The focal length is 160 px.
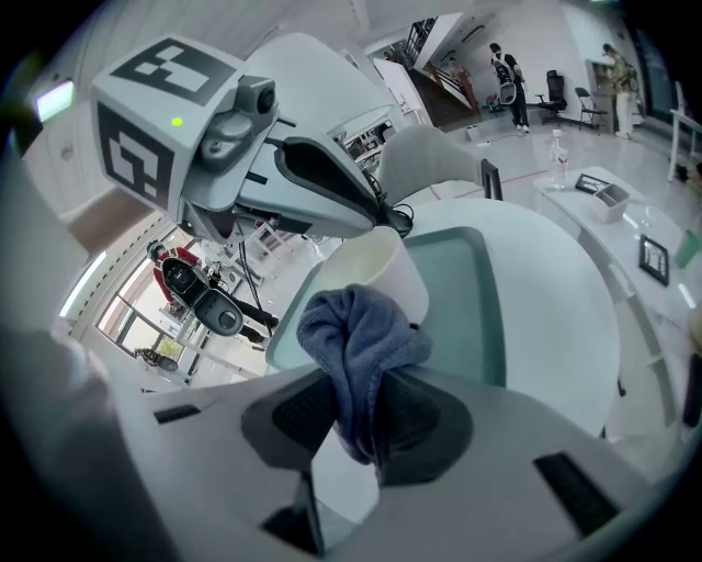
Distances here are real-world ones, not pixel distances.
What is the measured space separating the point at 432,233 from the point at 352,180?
16.1 centimetres

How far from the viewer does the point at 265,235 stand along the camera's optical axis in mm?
2919

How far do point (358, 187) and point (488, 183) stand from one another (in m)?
0.569

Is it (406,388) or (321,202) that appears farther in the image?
(321,202)

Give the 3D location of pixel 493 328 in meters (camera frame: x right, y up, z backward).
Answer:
(0.123, -0.044, -0.120)

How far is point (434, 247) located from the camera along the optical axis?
0.227 metres

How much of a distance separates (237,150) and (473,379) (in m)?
0.224

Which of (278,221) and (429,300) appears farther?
(429,300)

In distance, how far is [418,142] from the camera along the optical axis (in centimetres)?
52.0

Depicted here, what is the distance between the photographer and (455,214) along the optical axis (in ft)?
0.808

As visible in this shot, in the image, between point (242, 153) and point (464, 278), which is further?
point (464, 278)

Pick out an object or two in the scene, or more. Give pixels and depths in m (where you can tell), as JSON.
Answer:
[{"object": "mug", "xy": [378, 276]}, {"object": "bunched blue-grey cloth", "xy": [357, 346], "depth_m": 0.093}]

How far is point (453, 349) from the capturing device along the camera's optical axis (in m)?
0.132

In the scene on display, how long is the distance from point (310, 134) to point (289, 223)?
78mm

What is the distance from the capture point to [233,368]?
4.827ft

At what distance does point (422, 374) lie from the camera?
0.253 feet

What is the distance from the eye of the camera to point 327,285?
16.1cm

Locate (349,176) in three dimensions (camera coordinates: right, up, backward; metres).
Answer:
(-0.005, 0.085, -0.124)
